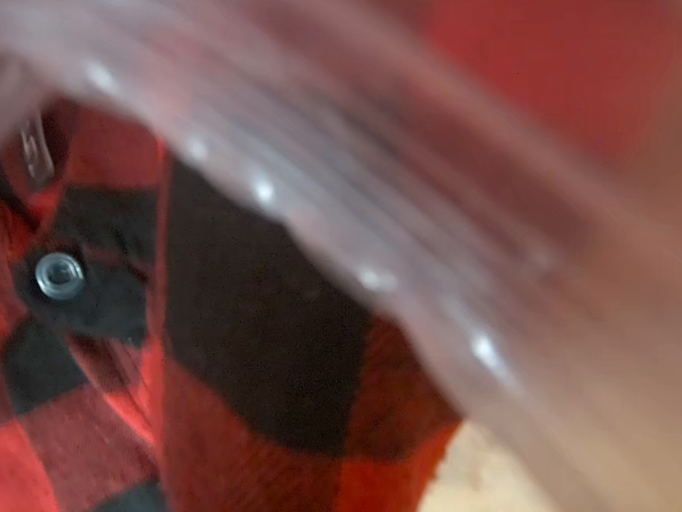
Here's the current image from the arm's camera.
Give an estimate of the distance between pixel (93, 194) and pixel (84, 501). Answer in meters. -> 0.111 m
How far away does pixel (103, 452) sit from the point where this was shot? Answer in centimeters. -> 14.0 cm
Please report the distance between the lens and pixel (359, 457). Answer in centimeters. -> 6.4 cm
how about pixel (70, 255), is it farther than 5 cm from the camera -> Yes
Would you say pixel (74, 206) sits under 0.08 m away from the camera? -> No
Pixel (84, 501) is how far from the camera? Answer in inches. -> 5.5 in
